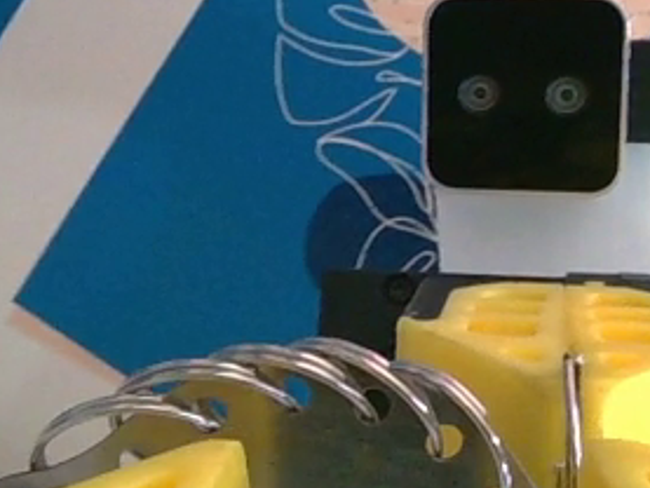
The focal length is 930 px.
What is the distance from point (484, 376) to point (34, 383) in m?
0.65

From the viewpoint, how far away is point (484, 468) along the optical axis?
0.12 m

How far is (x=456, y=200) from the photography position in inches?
7.74

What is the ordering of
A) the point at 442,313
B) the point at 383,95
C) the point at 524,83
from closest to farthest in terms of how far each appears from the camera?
the point at 442,313 < the point at 524,83 < the point at 383,95

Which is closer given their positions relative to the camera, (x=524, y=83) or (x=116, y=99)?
(x=524, y=83)

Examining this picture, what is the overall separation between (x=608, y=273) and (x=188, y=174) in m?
0.52

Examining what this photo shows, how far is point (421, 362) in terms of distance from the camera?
0.13 metres

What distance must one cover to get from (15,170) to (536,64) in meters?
0.58

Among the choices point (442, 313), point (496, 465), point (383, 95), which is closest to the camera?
point (496, 465)

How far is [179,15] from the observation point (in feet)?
2.18

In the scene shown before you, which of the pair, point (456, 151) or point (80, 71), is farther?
point (80, 71)

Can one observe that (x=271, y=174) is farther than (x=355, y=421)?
Yes

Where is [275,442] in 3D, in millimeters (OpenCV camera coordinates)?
(-6, 26, 127)

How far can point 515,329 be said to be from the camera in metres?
0.14

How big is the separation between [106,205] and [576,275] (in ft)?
1.81

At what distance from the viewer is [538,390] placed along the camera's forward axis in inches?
4.39

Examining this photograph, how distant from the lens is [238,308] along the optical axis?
0.69 metres

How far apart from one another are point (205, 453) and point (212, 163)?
1.969 feet

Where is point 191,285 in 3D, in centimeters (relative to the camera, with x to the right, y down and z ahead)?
(-9.7, 2.9, 69.6)

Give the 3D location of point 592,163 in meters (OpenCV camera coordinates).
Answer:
(0.056, -0.017, 0.190)

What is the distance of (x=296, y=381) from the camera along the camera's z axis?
0.423 ft

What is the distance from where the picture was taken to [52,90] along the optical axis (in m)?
0.69

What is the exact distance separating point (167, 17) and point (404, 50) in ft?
0.57
